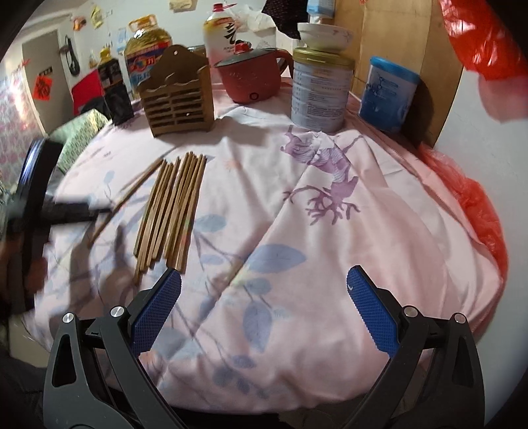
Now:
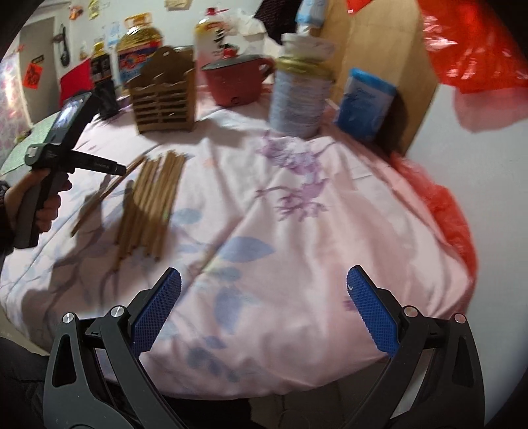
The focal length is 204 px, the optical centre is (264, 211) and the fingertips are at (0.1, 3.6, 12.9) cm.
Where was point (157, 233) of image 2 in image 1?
[179, 243]
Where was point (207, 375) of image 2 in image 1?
[235, 392]
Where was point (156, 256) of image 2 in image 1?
[179, 268]
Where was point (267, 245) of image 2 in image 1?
[298, 253]
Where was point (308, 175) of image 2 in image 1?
[337, 173]
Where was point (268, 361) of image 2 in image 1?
[300, 379]
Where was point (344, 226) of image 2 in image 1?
[379, 228]
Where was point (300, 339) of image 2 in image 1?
[334, 355]
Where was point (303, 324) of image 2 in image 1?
[337, 339]
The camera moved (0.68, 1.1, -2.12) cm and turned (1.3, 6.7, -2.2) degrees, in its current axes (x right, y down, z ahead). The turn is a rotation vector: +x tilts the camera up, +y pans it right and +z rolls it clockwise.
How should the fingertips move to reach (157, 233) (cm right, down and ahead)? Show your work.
Same point in image 1: (179, 243)
Lens distortion: noticeable, but triangulation still works here
With the camera's turn undone = (179, 243) rotated by (-1.3, -6.7, 2.2) degrees = (148, 246)
Shift in y = 246 - 233 = 13 px
Pixels from centre = 246 - 211 = 35 px
Depth = (focal length * move down - pixels from centre * move ahead) / shift = (204 * 1.1 - 35 * (-2.12)) / 13 = (224.4 - (-74.2)) / 13 = 298.6 / 13 = 23.0 cm
Right of the camera ~ -13.5 cm
Down from the camera ~ 2.8 cm
Offset = (right, down, depth) - fingertips = (-13.5, 2.8, 23.0) - (0.1, 3.6, 12.9) = (-13.6, -0.8, 10.1) cm
Between the fingers? no
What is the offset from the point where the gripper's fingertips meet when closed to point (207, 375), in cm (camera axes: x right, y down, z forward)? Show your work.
Same point in image 1: (235, 392)
Lens distortion: too large to triangulate
Depth ~ 13.7 cm
Right of the camera ~ -5.3 cm
Down from the camera ~ 15.1 cm
Offset = (right, down, depth) - fingertips = (-5.3, 15.1, 13.7) - (0.1, 3.6, 12.9) = (-5.4, 11.5, 0.8) cm
Between the fingers? no
